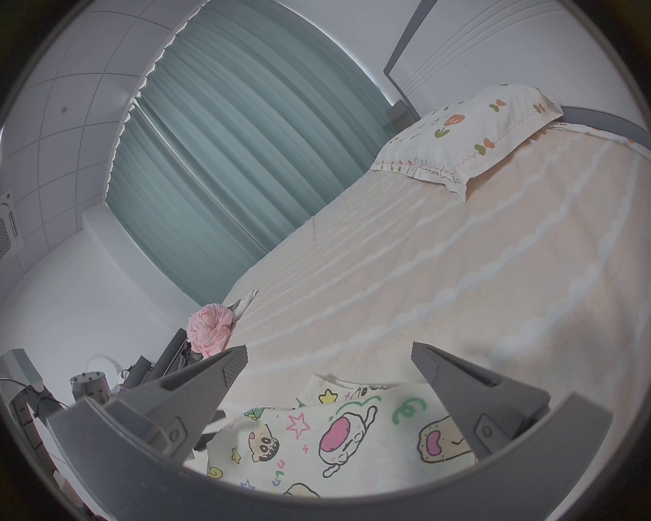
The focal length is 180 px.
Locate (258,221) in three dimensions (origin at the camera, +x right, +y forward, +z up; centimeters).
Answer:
(-62.0, 157.8, 37.4)

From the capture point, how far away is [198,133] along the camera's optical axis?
114.4cm

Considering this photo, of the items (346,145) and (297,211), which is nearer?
(346,145)

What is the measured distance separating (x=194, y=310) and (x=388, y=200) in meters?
2.855

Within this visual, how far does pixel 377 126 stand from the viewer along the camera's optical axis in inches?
45.54

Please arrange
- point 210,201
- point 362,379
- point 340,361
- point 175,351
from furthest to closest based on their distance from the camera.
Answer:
point 175,351 → point 210,201 → point 340,361 → point 362,379

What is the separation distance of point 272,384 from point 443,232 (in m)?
0.354

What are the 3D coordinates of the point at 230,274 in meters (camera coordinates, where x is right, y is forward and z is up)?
(-1.120, 1.936, -0.159)

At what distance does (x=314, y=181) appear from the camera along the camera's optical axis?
1377mm

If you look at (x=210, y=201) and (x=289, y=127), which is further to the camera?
(x=210, y=201)

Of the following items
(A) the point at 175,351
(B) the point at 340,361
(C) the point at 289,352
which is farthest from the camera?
(A) the point at 175,351

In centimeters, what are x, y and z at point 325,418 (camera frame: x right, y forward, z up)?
(0.0, 10.8, -12.1)

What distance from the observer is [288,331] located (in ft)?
1.085

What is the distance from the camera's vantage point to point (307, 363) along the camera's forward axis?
0.231 metres

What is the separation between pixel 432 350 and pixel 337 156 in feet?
4.864

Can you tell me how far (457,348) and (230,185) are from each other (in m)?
1.784

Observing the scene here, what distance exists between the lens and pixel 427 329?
153mm

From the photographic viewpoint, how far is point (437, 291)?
17.3 centimetres

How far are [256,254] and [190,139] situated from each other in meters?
1.317

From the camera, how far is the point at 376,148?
1254 mm

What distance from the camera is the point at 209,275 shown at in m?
1.970

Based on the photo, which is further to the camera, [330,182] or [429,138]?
[330,182]

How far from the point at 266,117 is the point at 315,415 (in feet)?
5.476
